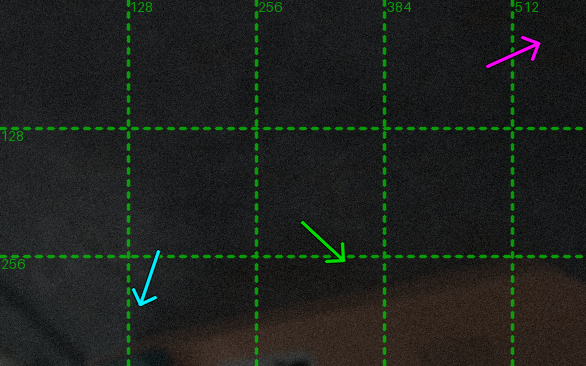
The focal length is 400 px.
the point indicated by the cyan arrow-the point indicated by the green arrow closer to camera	the point indicated by the green arrow
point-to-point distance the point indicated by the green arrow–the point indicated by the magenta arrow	77 millimetres
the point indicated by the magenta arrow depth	126 millimetres
